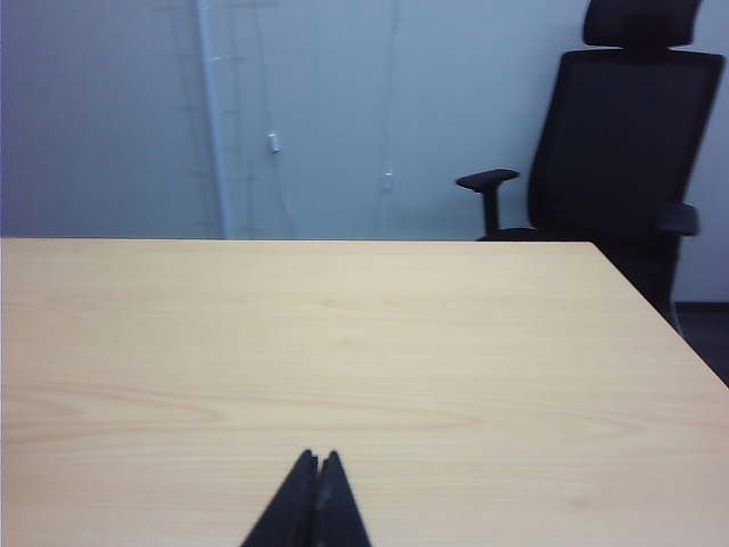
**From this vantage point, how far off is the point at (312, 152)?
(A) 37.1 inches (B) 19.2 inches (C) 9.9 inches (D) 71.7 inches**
D

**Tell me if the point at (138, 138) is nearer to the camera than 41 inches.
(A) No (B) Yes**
A

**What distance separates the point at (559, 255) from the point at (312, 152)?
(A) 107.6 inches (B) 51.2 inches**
B

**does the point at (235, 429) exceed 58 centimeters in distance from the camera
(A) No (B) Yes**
A

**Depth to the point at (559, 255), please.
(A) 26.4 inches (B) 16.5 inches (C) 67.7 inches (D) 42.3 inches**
A

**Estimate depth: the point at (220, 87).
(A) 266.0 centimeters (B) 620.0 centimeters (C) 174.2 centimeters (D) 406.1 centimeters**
C

